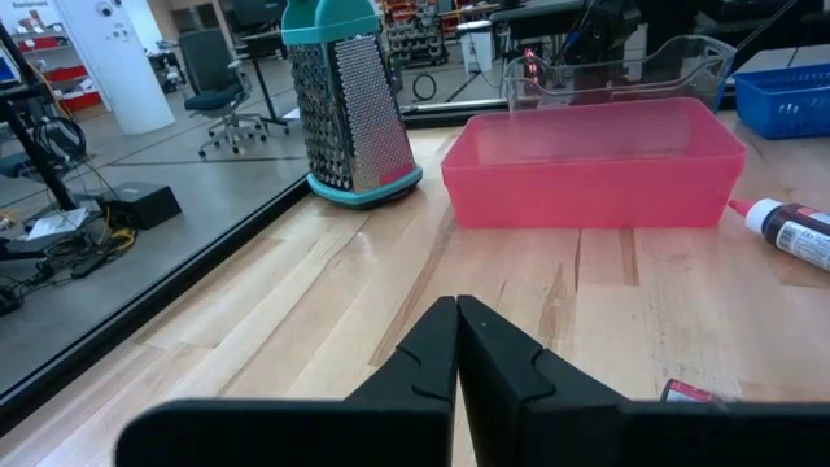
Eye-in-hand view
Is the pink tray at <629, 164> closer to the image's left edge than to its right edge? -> no
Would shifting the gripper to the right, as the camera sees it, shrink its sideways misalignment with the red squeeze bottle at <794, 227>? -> yes
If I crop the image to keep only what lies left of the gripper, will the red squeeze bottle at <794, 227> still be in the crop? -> no
